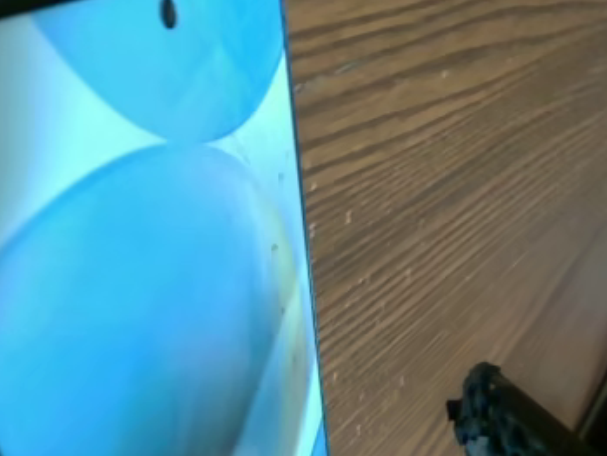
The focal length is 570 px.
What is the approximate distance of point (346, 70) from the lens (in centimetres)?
11.8

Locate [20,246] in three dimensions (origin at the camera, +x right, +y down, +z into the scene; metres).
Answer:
(-0.031, 0.002, 0.060)

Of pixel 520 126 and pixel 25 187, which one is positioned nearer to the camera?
pixel 25 187

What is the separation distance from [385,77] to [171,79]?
0.223 feet

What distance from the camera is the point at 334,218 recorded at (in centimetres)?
12.9

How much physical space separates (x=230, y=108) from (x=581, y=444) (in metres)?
0.06

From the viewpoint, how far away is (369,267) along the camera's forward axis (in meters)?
0.15

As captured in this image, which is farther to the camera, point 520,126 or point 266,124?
point 520,126

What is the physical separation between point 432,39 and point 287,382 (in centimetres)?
8.9

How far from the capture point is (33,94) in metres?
0.06

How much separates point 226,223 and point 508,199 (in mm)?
145

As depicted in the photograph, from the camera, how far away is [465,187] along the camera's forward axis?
0.575 ft

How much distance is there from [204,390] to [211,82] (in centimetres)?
4.9

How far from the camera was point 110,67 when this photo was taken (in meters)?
0.07

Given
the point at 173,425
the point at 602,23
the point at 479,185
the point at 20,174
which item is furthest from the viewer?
the point at 602,23

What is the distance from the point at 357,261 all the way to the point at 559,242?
16.3 centimetres

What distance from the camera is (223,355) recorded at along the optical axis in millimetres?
95

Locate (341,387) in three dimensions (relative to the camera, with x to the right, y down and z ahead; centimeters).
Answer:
(1.0, 4.2, 15.1)

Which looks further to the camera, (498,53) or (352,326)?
(498,53)

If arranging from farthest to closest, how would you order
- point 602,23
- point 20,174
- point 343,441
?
point 602,23 > point 343,441 > point 20,174

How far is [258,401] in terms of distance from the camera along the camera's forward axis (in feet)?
0.35

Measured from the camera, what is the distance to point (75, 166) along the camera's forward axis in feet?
0.21

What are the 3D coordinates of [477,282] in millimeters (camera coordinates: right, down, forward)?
(61, 19, 204)
